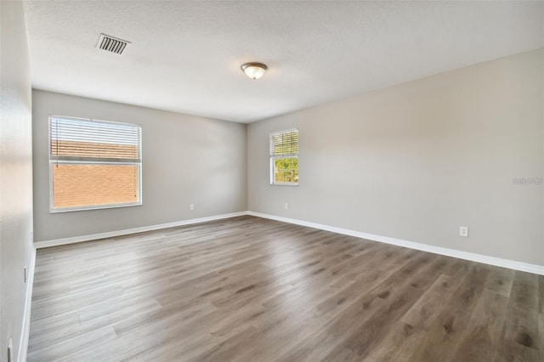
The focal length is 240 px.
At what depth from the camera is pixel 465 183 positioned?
3137mm

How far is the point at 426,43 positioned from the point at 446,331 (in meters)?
2.69

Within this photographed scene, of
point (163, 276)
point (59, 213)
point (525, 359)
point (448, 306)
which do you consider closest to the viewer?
point (525, 359)

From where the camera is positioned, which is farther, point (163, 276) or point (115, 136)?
point (115, 136)

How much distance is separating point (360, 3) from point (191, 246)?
3682 mm

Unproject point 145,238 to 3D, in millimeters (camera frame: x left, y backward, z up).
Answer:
(2241, -4258, -1019)

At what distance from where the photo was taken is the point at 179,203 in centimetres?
530

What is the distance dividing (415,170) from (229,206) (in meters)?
4.27

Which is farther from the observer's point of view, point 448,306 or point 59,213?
point 59,213

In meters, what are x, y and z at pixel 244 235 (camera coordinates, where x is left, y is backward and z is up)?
(0.51, -4.40, -1.01)

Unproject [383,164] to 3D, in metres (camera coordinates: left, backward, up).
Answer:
(-1.83, -3.92, 0.27)

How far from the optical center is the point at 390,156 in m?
3.83

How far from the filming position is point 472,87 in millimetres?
3059

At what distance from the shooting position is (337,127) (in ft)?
14.9

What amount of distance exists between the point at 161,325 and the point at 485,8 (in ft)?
12.0

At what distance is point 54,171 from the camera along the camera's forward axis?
3914 millimetres

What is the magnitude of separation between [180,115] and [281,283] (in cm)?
433

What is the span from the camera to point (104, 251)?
3.55m

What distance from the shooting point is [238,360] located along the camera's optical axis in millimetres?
1485

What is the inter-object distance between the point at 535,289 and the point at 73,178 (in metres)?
6.30

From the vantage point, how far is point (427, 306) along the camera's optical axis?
2078 mm

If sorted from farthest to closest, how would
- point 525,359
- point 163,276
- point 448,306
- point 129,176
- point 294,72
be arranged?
point 129,176
point 294,72
point 163,276
point 448,306
point 525,359

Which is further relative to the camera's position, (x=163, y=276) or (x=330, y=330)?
(x=163, y=276)
